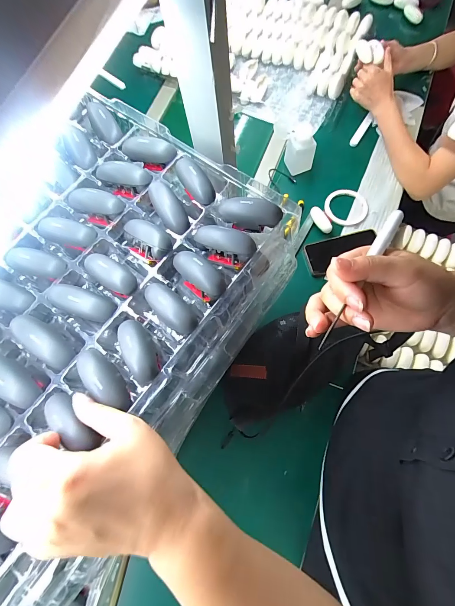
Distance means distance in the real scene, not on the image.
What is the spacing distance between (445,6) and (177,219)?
45.40 inches

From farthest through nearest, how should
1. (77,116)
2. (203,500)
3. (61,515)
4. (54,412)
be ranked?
(77,116)
(54,412)
(203,500)
(61,515)

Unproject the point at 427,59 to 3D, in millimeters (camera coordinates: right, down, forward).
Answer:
(502, -611, 742)

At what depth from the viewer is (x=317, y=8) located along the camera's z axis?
82.9cm

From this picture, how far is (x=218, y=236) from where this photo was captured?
0.952 ft

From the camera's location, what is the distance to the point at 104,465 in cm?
19.1

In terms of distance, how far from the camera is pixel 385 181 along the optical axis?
27.68 inches

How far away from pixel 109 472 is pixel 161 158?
30.5cm

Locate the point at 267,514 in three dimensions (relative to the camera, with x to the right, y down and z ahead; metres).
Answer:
(0.069, 0.366, 0.513)

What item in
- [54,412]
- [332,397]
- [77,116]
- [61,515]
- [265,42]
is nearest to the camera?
[61,515]

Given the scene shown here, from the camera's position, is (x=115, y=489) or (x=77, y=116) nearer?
(x=115, y=489)

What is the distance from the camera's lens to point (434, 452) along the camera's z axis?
21.2cm

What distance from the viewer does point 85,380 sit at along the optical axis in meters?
0.254

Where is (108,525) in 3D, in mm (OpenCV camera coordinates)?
(-74, 138, 183)

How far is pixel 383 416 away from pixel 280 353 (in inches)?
9.99

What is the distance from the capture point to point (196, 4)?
0.226 meters

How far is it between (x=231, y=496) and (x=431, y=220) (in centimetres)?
89.3

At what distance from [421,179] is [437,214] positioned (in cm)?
24.2

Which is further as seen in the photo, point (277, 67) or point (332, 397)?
point (277, 67)

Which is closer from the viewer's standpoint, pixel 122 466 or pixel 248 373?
pixel 122 466

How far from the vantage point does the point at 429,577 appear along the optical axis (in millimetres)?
180

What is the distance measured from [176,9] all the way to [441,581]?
0.436 meters

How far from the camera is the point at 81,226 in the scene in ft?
0.983
